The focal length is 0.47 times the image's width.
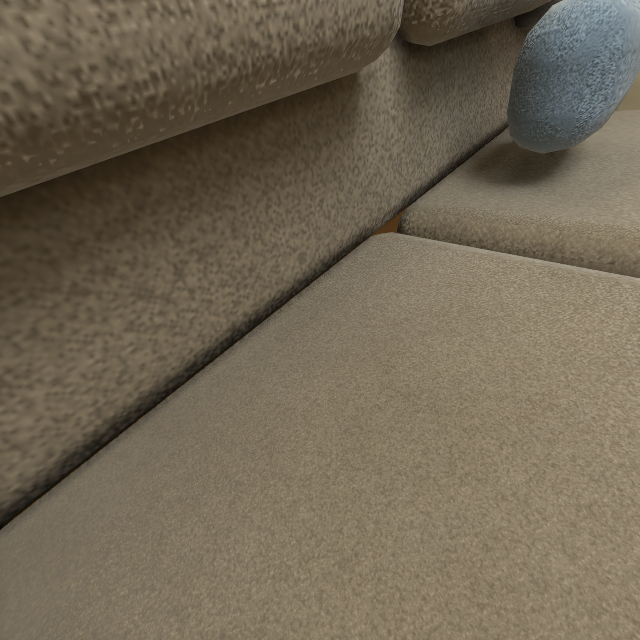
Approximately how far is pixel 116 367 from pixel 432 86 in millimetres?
996

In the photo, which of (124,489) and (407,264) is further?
(407,264)

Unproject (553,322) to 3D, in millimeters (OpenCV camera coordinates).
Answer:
(361, 4, 489)

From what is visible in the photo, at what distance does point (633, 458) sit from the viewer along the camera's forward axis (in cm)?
33.4

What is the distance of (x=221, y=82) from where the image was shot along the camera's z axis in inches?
13.63

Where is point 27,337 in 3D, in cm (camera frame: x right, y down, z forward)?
(-36.4, 2.2, 39.4)

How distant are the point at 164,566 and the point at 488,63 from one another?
1487mm

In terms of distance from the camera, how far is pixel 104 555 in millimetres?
365

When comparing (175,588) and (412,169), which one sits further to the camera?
(412,169)

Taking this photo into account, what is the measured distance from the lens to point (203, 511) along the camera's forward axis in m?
0.38

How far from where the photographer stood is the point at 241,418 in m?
0.47

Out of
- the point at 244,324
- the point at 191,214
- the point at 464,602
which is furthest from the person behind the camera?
the point at 244,324

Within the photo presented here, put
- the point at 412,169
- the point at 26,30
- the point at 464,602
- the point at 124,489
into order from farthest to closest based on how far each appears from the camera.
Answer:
1. the point at 412,169
2. the point at 124,489
3. the point at 464,602
4. the point at 26,30

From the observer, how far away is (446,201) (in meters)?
0.88

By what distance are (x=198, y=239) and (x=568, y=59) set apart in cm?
79.8

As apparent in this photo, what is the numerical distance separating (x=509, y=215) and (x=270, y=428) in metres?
0.73

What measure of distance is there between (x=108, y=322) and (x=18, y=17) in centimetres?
33.2

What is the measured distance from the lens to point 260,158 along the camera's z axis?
0.55 metres

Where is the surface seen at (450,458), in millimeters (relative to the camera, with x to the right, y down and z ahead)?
(153, 162, 370)

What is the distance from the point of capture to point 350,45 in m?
0.46

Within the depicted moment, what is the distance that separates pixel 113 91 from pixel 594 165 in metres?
1.12

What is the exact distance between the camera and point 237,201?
0.54 m

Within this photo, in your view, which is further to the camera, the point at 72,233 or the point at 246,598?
the point at 72,233
